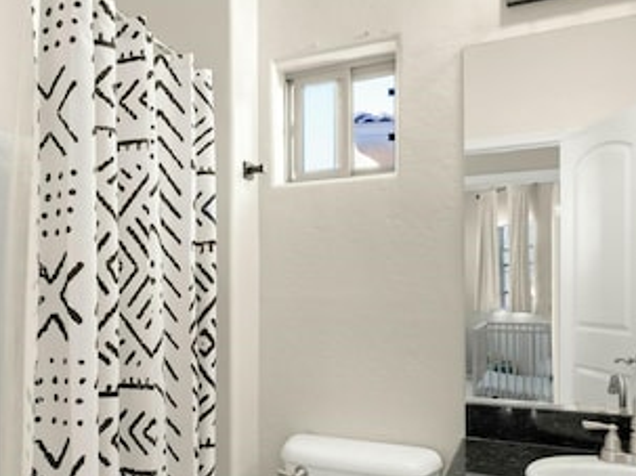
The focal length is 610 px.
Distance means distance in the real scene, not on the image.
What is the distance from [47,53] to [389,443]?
1486 mm

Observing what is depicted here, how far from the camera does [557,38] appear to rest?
6.26ft

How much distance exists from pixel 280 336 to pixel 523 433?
0.80m

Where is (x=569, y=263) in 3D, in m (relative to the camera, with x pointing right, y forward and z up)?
(0.69, 1.88, -0.08)

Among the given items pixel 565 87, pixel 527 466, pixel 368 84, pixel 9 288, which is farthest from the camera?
pixel 368 84

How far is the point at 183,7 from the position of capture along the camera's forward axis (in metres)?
2.17

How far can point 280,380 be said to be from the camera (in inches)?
83.4

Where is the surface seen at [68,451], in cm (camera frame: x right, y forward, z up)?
(-54, 123, -46)

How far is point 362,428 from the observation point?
200 cm

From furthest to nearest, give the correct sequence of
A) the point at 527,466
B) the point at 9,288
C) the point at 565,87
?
the point at 565,87, the point at 527,466, the point at 9,288

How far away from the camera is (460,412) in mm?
1914

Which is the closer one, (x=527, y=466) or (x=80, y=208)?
(x=80, y=208)

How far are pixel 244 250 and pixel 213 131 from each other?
1.42ft

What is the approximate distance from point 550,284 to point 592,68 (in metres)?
0.60

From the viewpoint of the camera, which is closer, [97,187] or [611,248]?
[97,187]

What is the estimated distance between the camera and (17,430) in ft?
3.97

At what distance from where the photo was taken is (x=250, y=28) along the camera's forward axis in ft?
7.28

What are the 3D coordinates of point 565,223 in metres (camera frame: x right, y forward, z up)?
(0.68, 1.89, 0.03)

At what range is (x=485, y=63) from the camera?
196 cm

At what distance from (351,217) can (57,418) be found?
3.83ft

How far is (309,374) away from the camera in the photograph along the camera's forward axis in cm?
208

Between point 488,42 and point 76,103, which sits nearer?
point 76,103

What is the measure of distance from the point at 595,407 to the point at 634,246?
450 millimetres
